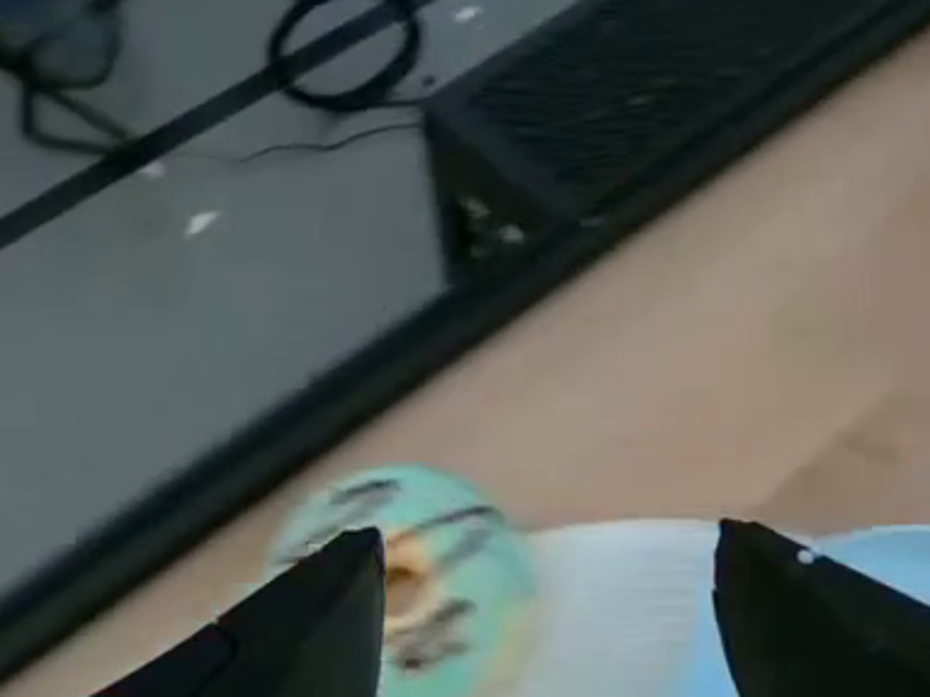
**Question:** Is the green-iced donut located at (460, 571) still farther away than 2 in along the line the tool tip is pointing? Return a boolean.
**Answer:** true

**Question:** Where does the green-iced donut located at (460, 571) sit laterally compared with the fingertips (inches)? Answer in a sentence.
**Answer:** The lateral move that lines the hand up with the green-iced donut located at (460, 571) is 0.5 in to the left.

